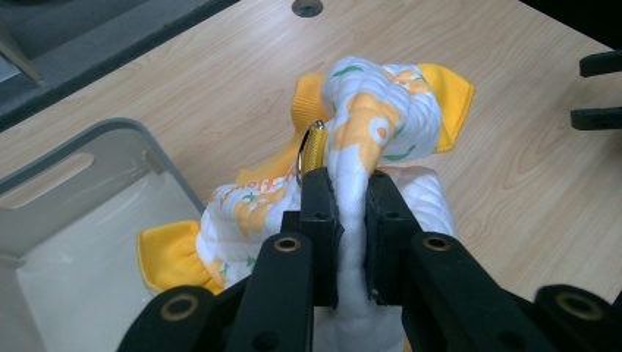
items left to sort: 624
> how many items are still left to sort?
624 items
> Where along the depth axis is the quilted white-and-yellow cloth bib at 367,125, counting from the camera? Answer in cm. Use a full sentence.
The camera's distance to the quilted white-and-yellow cloth bib at 367,125 comes out to 10.7 cm.
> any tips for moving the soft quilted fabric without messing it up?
pinch a thick fold, lift gently
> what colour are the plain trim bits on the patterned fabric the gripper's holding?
yellow-orange
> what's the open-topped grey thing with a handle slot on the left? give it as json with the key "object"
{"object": "plastic bin"}
